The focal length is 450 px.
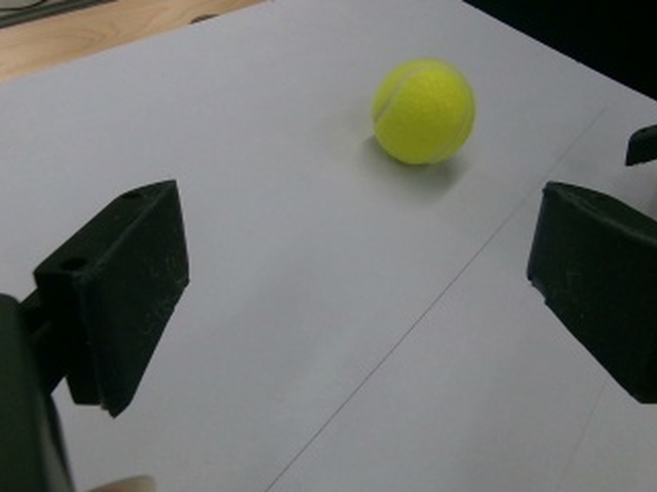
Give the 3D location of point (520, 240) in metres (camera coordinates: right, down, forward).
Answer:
(0.123, -0.003, 0.283)

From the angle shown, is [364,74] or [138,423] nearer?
[138,423]

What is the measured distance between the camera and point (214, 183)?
0.268m

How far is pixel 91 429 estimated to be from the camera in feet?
0.578

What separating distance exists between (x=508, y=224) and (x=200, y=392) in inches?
8.42

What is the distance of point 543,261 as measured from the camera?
98 mm

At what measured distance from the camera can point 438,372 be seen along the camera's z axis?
8.55 inches

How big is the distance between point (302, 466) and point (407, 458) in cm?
4.5

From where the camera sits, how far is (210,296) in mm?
221

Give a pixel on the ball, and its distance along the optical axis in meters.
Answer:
(423, 111), 0.265 meters

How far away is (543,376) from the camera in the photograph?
0.742 ft

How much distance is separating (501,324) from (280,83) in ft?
0.779

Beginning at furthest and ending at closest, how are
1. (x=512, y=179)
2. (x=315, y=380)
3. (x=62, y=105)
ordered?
(x=512, y=179)
(x=62, y=105)
(x=315, y=380)

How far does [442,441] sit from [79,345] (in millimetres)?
170

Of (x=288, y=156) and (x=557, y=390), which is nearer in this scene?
(x=557, y=390)

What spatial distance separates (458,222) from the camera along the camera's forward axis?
284mm

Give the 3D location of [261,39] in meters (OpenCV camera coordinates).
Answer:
(-0.057, -0.176, 0.380)

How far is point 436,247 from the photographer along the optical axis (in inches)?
10.51
